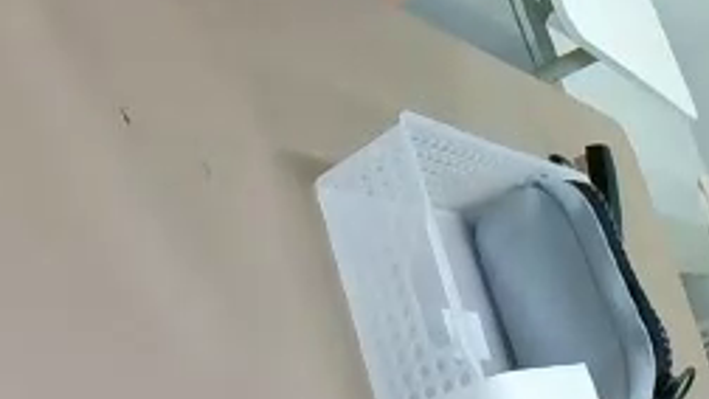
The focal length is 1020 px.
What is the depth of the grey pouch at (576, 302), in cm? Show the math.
Physical span ≈ 10.2 cm
Edge pixels: (503, 330), (635, 280)
Span in pixels = √((635 − 503)² + (330 − 280)²) = 141 px
Distance = focal length × physical span / span in pixels = 1020 × 10.2 / 141 = 73.8 cm
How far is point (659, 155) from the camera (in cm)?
199.7
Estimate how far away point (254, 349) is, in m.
0.502
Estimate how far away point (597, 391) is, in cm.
69.5
